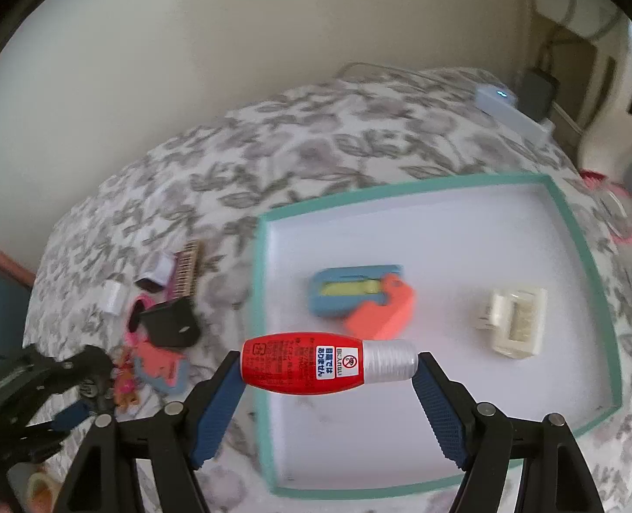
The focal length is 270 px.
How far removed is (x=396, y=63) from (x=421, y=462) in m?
0.582

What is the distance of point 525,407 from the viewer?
13.4 cm

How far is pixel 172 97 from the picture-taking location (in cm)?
41.8

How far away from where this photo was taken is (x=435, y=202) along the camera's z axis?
234 mm

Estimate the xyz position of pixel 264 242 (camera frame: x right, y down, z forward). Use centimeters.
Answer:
(-4.6, -1.3, 23.7)

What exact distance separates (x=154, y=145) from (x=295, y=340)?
612 mm

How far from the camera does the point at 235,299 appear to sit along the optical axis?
247mm

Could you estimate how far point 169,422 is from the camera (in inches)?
2.49

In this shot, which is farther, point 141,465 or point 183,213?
point 183,213

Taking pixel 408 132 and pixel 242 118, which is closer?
pixel 408 132

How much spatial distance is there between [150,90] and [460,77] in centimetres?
58.4

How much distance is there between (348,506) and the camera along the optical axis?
13.7cm

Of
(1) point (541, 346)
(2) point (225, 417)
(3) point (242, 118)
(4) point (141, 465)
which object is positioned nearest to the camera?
(2) point (225, 417)

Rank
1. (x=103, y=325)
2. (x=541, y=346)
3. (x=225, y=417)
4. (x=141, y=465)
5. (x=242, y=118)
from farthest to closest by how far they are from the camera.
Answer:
1. (x=242, y=118)
2. (x=103, y=325)
3. (x=141, y=465)
4. (x=541, y=346)
5. (x=225, y=417)

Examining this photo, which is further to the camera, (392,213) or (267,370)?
(392,213)

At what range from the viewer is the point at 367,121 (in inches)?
12.56

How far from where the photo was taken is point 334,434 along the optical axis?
16.8cm

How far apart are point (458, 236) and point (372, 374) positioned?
6.61 inches

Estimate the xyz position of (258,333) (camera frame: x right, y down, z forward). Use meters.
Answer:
(-0.045, 0.059, 0.196)

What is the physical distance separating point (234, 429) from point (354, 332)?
13.8 cm

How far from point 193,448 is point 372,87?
0.468m

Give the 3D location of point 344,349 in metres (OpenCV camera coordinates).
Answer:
(0.012, 0.038, 0.105)

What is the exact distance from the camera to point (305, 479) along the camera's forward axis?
0.155 metres
